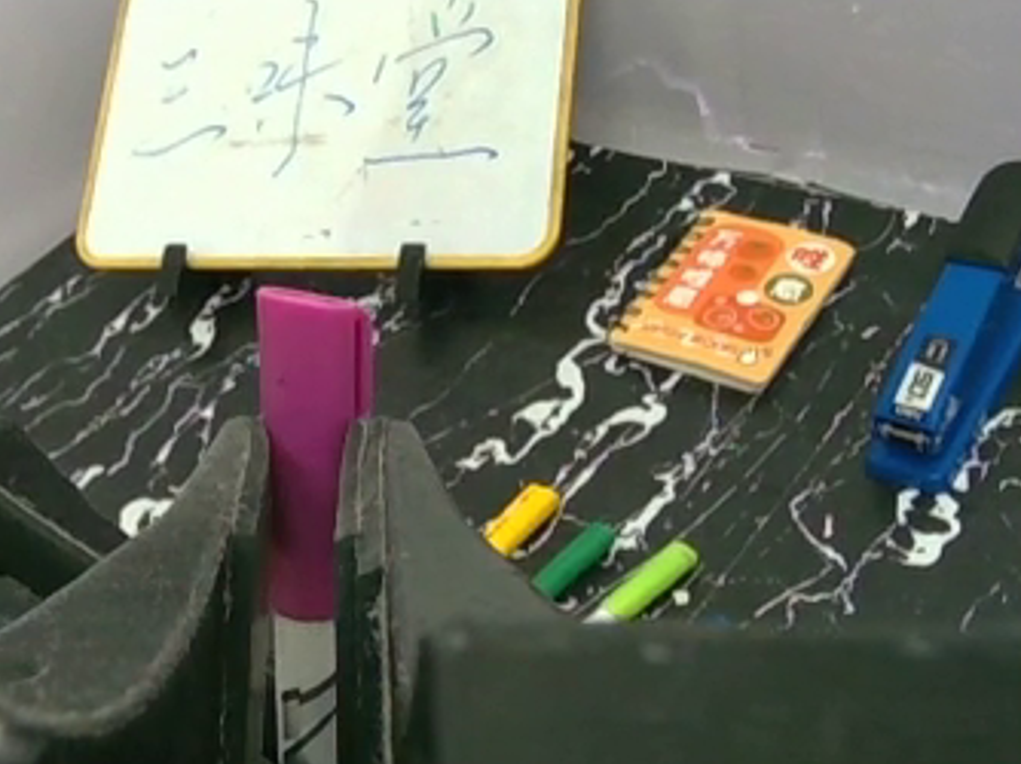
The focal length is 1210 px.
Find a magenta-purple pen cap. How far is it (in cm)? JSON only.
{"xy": [316, 340], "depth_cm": 14.0}
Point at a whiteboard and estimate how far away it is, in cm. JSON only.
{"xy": [343, 96], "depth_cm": 68.0}
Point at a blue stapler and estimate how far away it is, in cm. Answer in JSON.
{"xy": [970, 340], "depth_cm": 46.4}
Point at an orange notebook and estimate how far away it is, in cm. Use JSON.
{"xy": [726, 313], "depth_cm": 56.1}
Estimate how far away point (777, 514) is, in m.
0.478
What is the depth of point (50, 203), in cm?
82.6
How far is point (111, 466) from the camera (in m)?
0.615
